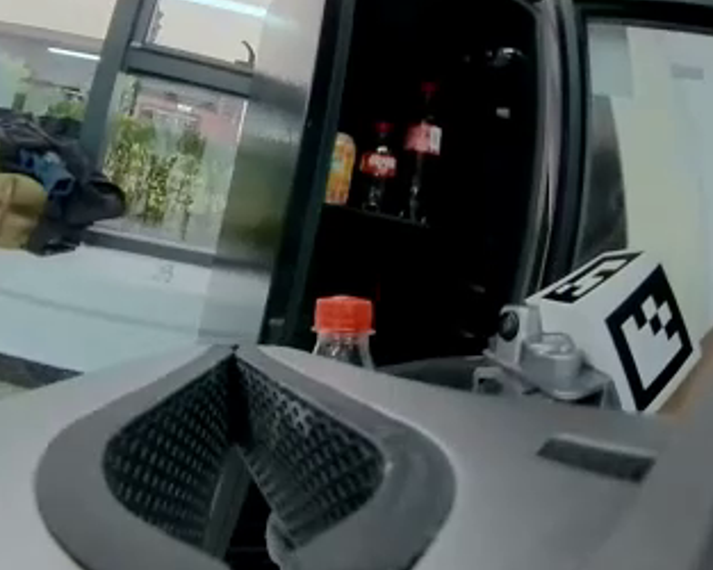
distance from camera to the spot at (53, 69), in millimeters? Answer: 649 mm.
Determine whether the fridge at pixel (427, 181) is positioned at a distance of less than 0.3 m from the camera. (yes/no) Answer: No.
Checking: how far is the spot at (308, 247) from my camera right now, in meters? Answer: 0.326 m.
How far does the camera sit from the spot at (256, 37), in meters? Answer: 0.960 m.
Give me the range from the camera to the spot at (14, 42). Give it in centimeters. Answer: 54.7 cm.
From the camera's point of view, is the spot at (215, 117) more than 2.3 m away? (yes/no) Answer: No.
